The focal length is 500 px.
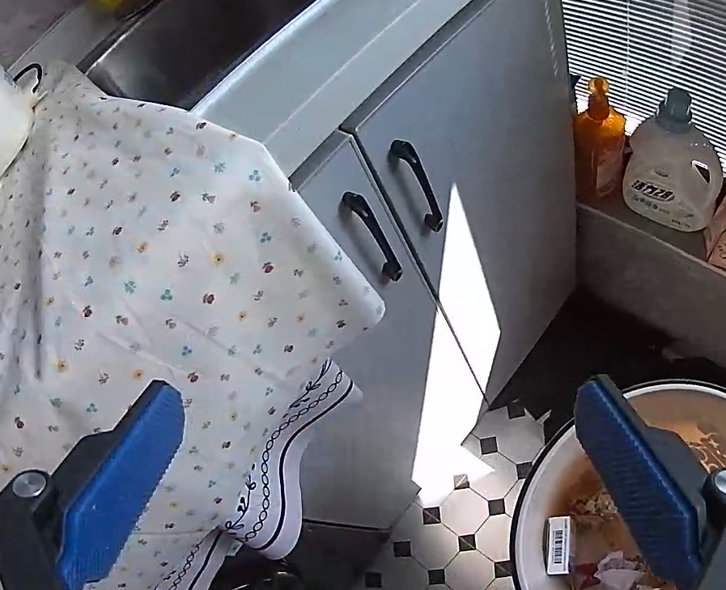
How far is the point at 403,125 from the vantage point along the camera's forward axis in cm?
39.0

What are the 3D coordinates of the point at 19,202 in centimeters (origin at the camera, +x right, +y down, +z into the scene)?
(-33.5, -7.9, 39.3)

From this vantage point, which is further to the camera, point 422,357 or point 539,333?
point 539,333

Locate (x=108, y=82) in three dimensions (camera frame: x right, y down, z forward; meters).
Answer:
(-0.337, -0.267, 0.545)

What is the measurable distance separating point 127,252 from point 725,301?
2.906 feet

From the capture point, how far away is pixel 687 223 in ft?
2.24

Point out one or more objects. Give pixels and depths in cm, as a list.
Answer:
- tiled floor [458,574]: 93.4 cm
- grey cabinet [458,136]: 45.2 cm
- trash bin [528,541]: 34.3 cm

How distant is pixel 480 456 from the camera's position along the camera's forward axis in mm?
1042

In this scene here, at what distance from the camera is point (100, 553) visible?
2.87 inches

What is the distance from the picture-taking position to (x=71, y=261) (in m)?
0.29

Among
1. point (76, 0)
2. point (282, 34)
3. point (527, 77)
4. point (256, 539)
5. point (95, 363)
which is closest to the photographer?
point (95, 363)

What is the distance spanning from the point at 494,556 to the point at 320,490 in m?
0.54

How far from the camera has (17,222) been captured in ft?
1.23

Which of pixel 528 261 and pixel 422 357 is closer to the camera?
pixel 422 357

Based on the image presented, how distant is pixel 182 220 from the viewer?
0.912ft

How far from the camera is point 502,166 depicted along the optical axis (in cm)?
53.9

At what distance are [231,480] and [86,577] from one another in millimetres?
330

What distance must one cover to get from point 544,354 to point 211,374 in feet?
2.98
